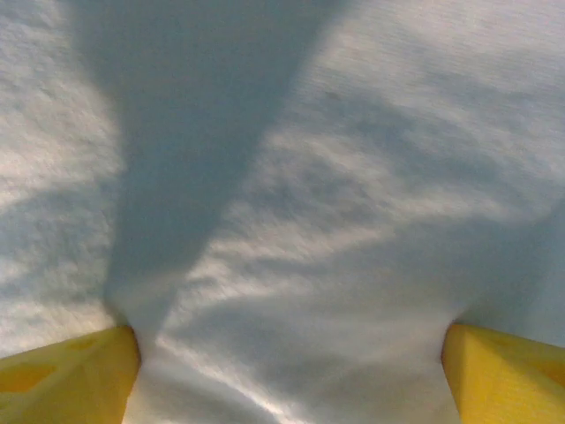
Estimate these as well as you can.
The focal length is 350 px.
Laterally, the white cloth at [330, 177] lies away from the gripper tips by 0.9 cm right.
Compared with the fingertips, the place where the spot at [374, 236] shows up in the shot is higher.
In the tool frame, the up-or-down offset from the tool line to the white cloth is 4.6 cm up.
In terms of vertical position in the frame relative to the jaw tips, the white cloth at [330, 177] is further up.
